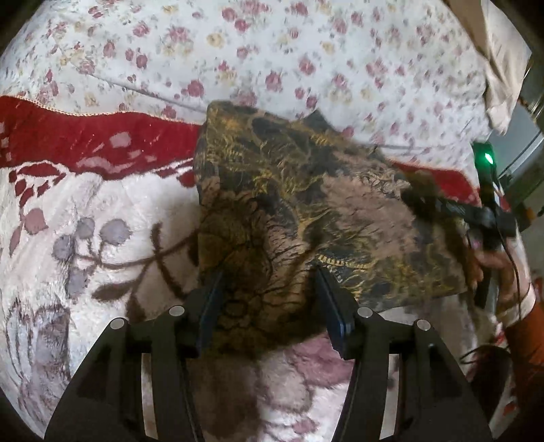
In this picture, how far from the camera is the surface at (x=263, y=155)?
The depth is 191 millimeters.
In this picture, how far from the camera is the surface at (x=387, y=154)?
The depth is 370 millimeters.
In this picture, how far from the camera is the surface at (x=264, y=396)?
The depth is 98 millimeters.
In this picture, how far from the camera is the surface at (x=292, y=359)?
The depth is 116 millimeters.
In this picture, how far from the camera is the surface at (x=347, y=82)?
The depth is 273 millimeters.
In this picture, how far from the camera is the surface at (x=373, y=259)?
The depth is 158 millimeters.
